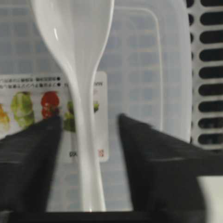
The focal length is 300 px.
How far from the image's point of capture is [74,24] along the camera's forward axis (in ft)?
0.494

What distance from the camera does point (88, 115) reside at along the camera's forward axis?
0.537ft

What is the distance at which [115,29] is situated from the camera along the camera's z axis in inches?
6.38

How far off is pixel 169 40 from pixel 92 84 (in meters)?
0.049

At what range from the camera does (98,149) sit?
17.4 cm

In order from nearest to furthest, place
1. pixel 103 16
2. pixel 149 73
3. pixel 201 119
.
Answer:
pixel 103 16 → pixel 149 73 → pixel 201 119

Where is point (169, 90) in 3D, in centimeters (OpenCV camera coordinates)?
(3.3, -1.2, 17.2)

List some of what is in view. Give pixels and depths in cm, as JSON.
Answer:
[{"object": "chinese spoon", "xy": [75, 70], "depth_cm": 15.6}]

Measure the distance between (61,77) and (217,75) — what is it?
0.488 feet

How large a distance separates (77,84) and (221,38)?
14.9 centimetres

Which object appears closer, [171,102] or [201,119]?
[171,102]

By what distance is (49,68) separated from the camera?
0.534ft

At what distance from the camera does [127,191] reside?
7.19 inches

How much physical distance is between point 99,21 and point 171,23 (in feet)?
0.137

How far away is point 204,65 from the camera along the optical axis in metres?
0.250

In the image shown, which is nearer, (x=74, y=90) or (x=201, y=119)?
(x=74, y=90)

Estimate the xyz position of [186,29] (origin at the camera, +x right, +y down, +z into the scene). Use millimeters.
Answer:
(41, -45, 165)

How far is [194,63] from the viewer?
0.816 ft
